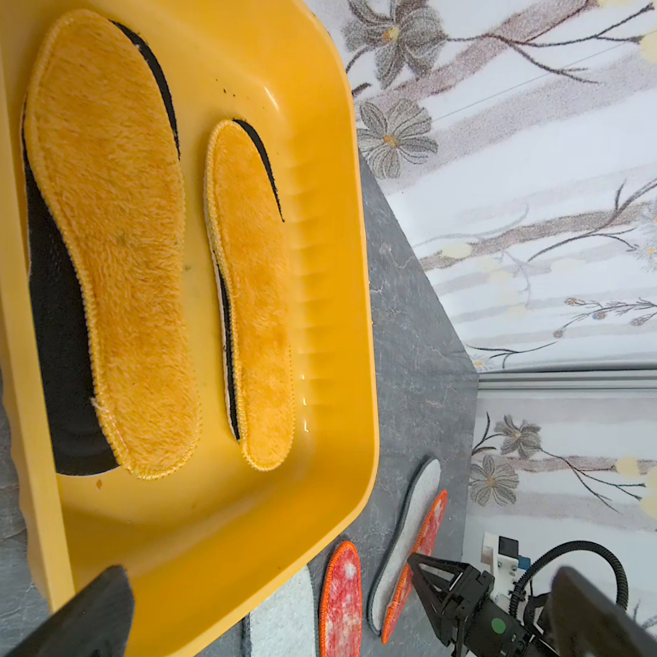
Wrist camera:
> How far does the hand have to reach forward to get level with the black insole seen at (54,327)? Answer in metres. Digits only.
0.118
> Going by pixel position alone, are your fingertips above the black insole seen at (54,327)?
no
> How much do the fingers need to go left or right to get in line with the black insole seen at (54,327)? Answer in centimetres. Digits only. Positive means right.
-13.9
